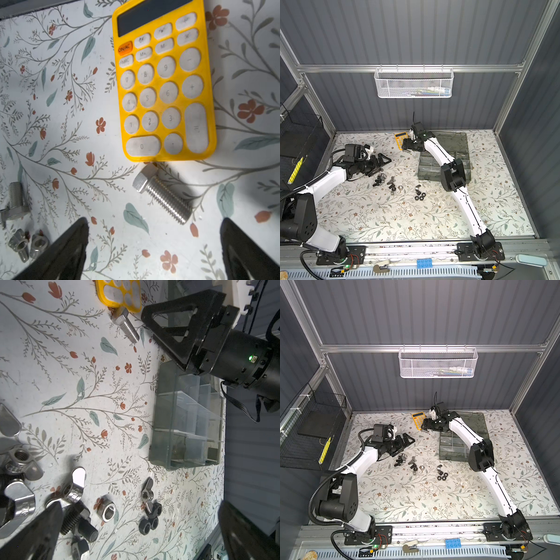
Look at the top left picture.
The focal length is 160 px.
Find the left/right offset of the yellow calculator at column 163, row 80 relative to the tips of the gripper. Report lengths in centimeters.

My estimate is 1.0 centimetres to the right.

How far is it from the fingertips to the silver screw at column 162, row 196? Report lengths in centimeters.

I'd put it at 3.5 centimetres.

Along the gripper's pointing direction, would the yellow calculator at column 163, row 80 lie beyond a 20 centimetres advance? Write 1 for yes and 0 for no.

0

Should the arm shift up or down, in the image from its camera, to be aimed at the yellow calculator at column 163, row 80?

I'd say up.

